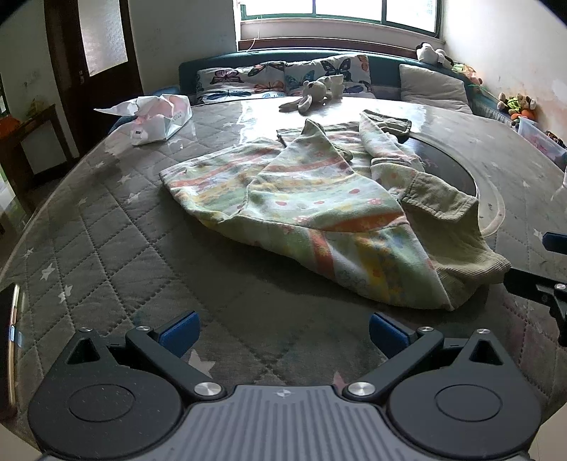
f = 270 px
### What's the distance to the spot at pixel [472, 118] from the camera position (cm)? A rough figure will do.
54 centimeters.

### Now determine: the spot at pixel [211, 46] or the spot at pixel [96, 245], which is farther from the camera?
The spot at pixel [211, 46].

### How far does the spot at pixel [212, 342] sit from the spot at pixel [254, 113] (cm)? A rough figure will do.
46 centimeters.

